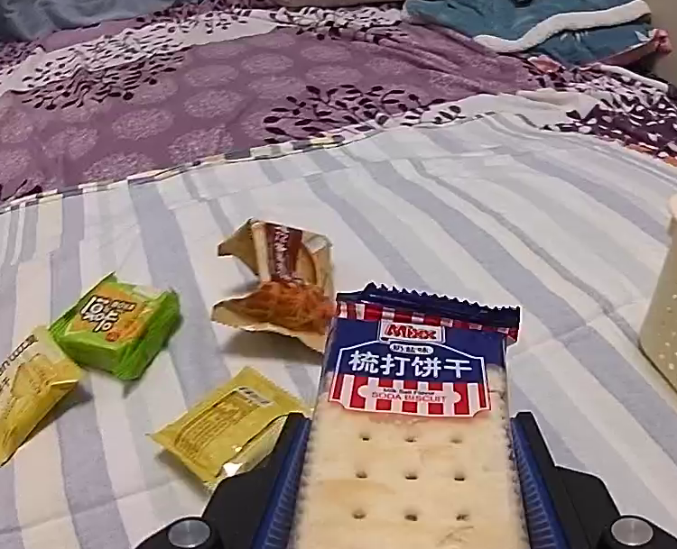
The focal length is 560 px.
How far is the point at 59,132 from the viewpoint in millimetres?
762

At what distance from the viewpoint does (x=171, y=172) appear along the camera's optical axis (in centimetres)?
65.3

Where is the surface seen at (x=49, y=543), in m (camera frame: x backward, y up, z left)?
(-0.231, -0.133, 0.151)

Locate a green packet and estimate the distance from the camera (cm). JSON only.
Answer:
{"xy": [116, 324], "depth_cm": 32.3}

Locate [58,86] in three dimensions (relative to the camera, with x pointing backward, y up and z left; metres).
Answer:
(-0.907, 0.351, 0.533)

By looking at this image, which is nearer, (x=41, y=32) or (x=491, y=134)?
(x=491, y=134)

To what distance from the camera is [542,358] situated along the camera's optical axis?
32.3cm

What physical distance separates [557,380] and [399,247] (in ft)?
0.543

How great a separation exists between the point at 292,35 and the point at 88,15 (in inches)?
22.56

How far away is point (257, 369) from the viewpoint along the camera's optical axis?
1.066 feet

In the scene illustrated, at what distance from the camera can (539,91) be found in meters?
0.896

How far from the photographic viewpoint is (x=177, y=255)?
0.421 metres

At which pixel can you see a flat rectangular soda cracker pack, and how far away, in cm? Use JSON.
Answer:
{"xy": [408, 502], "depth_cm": 9.3}

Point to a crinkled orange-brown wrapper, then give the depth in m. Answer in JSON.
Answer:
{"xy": [277, 286], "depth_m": 0.317}

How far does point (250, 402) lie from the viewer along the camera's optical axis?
0.288m

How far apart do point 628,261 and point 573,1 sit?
1.001 meters

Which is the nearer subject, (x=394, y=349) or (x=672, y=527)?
(x=394, y=349)

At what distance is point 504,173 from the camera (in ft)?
1.767

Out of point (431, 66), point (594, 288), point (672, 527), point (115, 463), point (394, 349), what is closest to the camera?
point (394, 349)
